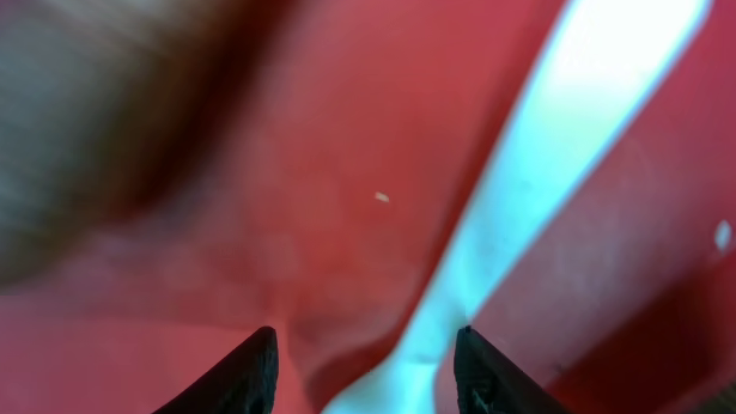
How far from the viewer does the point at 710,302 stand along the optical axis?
9.4 cm

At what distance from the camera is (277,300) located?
0.339 ft

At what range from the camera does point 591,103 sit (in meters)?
0.083

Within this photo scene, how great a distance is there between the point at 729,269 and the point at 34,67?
16.7cm

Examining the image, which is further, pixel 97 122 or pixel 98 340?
pixel 98 340

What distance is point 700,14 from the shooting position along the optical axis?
0.076m

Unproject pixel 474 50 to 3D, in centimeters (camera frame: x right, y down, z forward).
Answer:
(2.2, -3.2, 8.0)

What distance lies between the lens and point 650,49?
0.079 metres

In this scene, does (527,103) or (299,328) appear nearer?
(527,103)

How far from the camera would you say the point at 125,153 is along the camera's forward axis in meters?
0.090

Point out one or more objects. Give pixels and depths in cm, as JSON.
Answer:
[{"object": "spoon", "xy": [561, 169], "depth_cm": 8.8}]

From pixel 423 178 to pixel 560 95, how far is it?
0.034 metres

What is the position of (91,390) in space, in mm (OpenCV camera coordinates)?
(-85, 56, 118)

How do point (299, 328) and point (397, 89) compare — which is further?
point (299, 328)

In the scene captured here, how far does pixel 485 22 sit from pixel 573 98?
0.083 feet

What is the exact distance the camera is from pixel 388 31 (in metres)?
0.079

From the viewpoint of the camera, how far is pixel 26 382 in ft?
0.386

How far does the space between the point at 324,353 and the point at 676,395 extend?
0.293 ft
